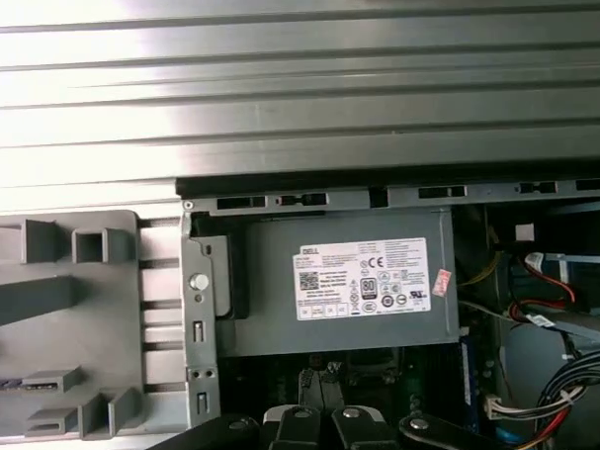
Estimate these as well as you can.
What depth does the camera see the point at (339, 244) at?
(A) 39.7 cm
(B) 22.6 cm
(B) 22.6 cm
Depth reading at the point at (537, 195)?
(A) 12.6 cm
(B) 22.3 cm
(B) 22.3 cm
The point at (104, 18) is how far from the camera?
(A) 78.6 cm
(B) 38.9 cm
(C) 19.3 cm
(B) 38.9 cm
